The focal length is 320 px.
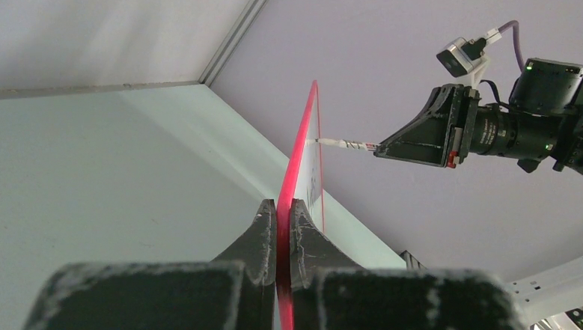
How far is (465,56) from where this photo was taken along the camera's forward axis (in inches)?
15.30

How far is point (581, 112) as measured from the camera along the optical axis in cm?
36.9

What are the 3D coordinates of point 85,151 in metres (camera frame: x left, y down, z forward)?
(0.273, -0.018, 0.422)

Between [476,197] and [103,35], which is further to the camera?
[476,197]

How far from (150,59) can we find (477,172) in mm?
786

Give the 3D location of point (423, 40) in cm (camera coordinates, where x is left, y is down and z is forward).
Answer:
(-30.5, -28.8, 74.3)

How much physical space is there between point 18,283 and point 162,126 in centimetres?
36.0

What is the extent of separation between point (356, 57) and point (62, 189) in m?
0.67

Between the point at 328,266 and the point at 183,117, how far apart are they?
2.070 feet

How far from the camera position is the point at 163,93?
0.68 m

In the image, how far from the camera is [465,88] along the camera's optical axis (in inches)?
15.21

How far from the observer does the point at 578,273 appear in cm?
28.9

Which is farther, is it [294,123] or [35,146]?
[294,123]

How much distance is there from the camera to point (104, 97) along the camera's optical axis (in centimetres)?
53.6

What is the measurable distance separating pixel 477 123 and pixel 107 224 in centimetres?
44.8

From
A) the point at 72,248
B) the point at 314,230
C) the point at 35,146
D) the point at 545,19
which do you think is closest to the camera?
the point at 314,230

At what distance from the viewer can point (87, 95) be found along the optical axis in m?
0.51

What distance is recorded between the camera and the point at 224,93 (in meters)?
0.89

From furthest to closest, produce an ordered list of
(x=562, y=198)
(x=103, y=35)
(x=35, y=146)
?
(x=562, y=198) > (x=103, y=35) > (x=35, y=146)

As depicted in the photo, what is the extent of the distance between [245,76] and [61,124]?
509 mm

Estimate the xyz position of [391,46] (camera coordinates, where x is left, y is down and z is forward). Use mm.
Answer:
(-237, -281, 764)

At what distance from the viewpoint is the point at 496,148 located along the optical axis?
0.39 metres
